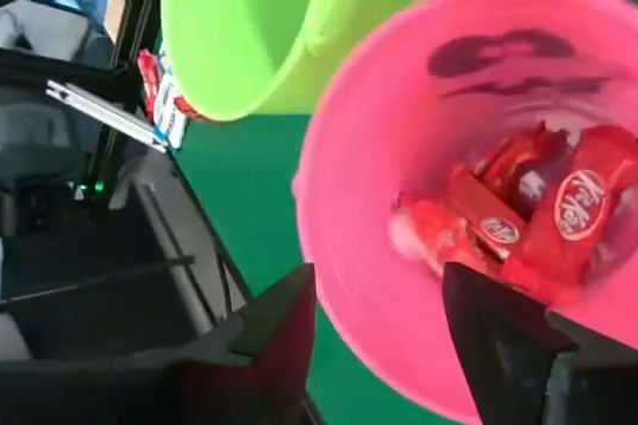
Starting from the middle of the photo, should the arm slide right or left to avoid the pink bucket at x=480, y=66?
left

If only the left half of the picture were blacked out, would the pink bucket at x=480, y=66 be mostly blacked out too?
no

